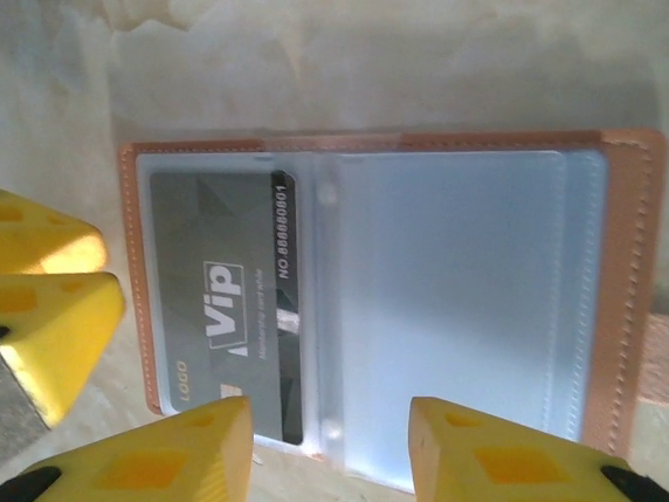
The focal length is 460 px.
Q1. Distance of the spot at pixel (525, 368) from camera < 11 inches?
A1. yes

Q2. what depth is the spot at pixel (365, 448) at
(Unit: inches)
A2. around 5.4 inches

Q3. what depth is the spot at pixel (157, 45) at
(Unit: inches)
A3. around 6.0 inches

Q4. Measure how much further back the spot at pixel (667, 284) is relative to the spot at pixel (118, 472). (Unit: inches)
A4. around 1.5 inches

Q5. In this picture, how far from the camera is the spot at pixel (324, 240), in inches?
A5. around 5.1 inches

Q6. What distance is the spot at pixel (385, 441) from the camera at, in inches?
A6. around 5.3 inches

